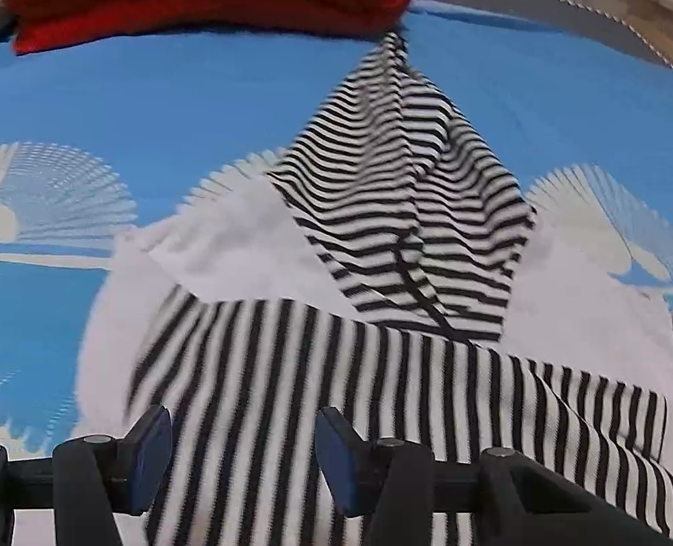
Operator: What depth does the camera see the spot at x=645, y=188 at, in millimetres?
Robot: Approximately 551 millimetres.
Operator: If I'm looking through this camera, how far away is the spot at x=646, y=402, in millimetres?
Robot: That's 316 millimetres.
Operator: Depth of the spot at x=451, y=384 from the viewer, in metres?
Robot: 0.318 metres from the camera.
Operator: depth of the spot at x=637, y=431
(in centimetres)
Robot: Maybe 30.6 centimetres.
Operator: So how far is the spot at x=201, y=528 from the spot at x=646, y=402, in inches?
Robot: Roughly 12.3 inches.
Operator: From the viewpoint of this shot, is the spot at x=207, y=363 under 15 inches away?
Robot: yes
